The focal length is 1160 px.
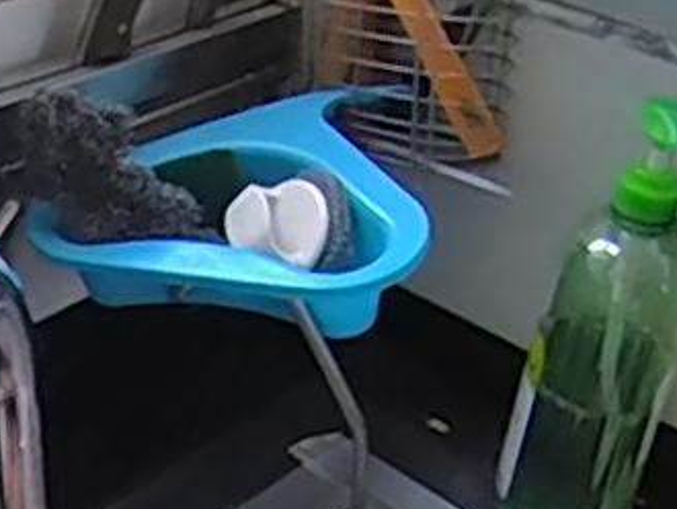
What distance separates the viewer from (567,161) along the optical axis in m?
0.82

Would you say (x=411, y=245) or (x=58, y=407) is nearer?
(x=411, y=245)

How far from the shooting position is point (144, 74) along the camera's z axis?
88.6 cm

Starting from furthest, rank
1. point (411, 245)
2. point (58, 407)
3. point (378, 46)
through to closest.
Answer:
point (58, 407) → point (378, 46) → point (411, 245)

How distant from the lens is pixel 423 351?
0.92 meters

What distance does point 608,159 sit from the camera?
2.619 ft

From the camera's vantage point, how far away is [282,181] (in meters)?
0.70

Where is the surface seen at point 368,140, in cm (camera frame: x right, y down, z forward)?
(2.0, -7.7, 80.3)

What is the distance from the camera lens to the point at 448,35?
77.6 centimetres

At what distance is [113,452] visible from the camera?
0.91 meters

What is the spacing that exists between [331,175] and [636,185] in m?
0.18

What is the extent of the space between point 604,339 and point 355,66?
0.798ft

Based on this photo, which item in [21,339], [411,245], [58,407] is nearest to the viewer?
[21,339]

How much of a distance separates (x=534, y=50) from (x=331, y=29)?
137mm

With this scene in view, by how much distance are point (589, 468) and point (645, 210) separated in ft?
0.71

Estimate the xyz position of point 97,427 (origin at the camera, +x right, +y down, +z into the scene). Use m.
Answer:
(-0.191, 0.137, 0.908)

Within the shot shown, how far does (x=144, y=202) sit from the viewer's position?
67.0 cm

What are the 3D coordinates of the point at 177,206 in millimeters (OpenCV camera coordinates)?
(-94, -28, 673)

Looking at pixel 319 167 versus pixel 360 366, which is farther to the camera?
pixel 360 366

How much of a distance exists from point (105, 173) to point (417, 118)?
212 millimetres

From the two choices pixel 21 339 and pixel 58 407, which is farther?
pixel 58 407

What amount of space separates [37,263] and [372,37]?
0.27 metres

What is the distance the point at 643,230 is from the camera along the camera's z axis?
2.310 feet
